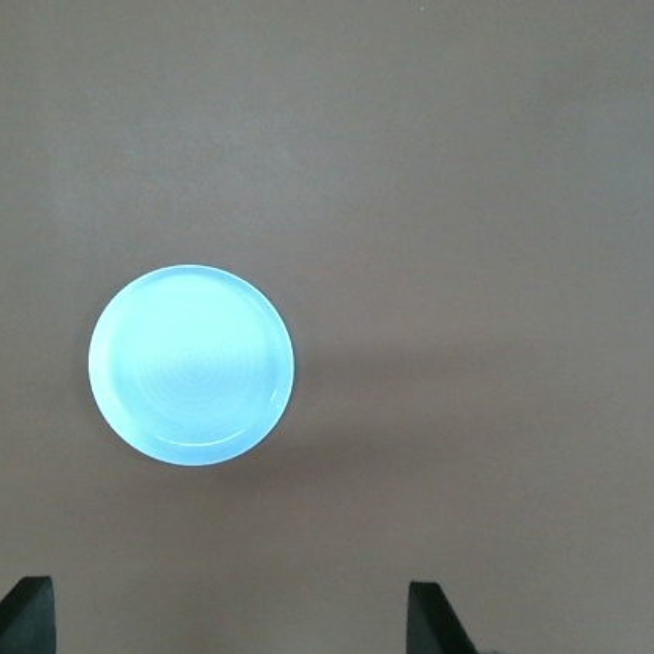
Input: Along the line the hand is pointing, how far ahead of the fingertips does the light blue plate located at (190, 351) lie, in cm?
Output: 39.6 cm.
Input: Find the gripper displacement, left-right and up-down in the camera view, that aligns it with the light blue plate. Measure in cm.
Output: 6.4 cm to the left, then 3.7 cm up.
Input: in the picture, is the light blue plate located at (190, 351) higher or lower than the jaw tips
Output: Higher.
